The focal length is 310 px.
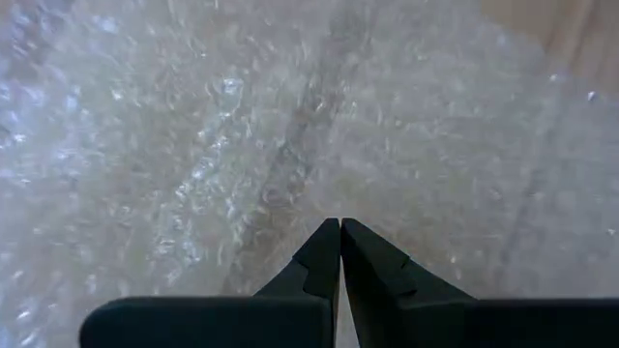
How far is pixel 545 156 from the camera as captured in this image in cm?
13.1

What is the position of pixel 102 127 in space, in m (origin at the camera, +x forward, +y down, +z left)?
(0.123, -0.020, 0.083)

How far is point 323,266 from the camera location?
7.0cm

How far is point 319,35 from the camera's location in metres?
0.128

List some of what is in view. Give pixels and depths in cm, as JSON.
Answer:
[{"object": "bubble wrap", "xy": [333, 197], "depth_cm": 12.6}]

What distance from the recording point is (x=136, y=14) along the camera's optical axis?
12.4cm

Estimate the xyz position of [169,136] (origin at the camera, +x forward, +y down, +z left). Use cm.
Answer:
(12.5, -1.6, 5.7)

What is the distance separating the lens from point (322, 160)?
0.127m

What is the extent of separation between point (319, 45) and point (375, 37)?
0.078 feet

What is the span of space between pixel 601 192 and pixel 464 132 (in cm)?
6.4

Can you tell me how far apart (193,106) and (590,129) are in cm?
16.6

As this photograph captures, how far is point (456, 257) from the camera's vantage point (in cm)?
12.7

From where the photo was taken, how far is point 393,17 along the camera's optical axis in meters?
0.130

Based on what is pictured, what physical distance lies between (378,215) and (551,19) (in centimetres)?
11.2

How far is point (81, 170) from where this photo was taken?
122 millimetres
